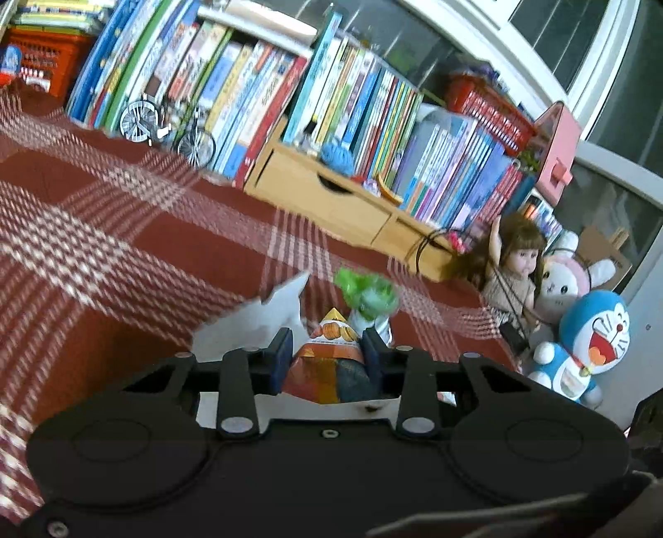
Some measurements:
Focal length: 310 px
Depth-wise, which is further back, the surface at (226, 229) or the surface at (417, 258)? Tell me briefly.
The surface at (417, 258) is further away.
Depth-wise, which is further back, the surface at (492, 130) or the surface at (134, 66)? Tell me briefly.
The surface at (492, 130) is further away.
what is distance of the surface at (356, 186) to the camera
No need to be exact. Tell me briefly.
I'd estimate 51cm.
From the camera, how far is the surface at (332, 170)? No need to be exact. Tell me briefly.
Maybe 50cm.
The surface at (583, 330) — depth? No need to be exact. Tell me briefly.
Depth: 38cm.
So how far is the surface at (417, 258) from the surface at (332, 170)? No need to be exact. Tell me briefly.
Estimated: 23cm.
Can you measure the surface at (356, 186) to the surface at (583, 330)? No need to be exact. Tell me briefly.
About 47cm.
